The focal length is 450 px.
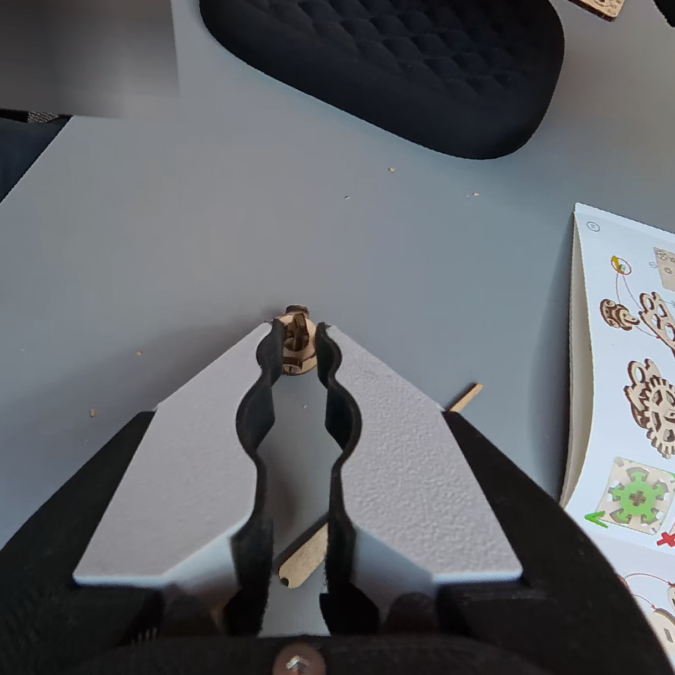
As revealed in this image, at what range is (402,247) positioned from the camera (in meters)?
0.203

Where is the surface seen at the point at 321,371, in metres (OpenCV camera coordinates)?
(-0.006, 0.011, 0.129)

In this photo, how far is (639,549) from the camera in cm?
17.1

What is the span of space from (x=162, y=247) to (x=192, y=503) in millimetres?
133

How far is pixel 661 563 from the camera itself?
0.556ft

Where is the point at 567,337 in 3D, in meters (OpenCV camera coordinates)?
(0.098, 0.001, 0.202)

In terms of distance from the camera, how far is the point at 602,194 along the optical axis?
9.43 inches

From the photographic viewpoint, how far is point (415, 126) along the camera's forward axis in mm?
221

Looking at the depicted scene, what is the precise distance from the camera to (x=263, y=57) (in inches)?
8.61

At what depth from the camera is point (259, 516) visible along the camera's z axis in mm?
71

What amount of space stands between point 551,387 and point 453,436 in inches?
4.77

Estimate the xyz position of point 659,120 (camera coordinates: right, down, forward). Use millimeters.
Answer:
(176, -118, 270)

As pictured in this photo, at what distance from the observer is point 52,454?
0.141m

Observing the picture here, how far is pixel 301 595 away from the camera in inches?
5.58
